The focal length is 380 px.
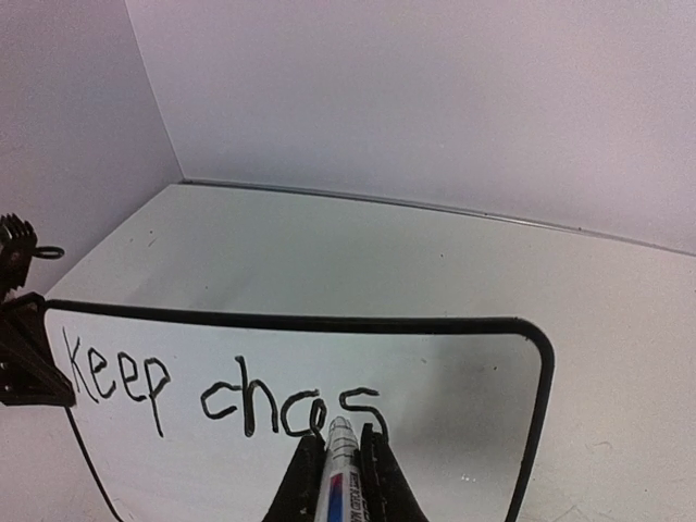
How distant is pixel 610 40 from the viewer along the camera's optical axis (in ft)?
1.028

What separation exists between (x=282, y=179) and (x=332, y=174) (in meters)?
0.116

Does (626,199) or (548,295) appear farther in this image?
(626,199)

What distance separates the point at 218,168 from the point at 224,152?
52 mm

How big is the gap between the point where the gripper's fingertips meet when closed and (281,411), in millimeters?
78

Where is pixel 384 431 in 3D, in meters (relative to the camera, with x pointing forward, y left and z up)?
(0.154, -0.020, -0.074)

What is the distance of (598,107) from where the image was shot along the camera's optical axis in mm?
374

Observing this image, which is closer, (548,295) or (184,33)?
(548,295)

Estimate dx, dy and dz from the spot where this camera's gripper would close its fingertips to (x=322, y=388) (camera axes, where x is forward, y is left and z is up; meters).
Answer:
(0.062, 0.010, -0.003)

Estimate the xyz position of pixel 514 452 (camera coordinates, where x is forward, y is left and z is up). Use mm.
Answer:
(143, -79, -86)

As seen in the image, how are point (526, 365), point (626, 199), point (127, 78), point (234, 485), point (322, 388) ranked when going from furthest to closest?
point (127, 78), point (626, 199), point (234, 485), point (322, 388), point (526, 365)

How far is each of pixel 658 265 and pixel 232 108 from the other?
75.2 centimetres

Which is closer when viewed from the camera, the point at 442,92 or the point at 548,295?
the point at 548,295

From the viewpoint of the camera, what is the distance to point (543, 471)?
9.77 inches

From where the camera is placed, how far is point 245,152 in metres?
0.709

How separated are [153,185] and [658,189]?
0.956 metres

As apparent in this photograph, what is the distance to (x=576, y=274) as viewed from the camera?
406 mm

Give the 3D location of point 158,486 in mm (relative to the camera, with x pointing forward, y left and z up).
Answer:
(201, 122, -151)

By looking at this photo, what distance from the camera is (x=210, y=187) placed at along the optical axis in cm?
74.7

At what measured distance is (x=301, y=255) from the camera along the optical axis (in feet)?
1.717

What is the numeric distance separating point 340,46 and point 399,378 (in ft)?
1.635

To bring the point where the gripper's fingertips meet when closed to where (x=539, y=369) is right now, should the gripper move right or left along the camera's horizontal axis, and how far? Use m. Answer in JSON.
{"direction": "right", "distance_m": 0.079}

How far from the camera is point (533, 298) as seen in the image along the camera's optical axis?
1.289ft

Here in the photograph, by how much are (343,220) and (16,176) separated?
1.935 ft

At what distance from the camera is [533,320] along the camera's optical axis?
14.58 inches

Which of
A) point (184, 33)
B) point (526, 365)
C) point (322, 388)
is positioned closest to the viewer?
point (526, 365)

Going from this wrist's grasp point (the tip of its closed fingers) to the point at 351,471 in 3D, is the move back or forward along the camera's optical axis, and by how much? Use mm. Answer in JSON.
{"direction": "back", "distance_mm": 20}
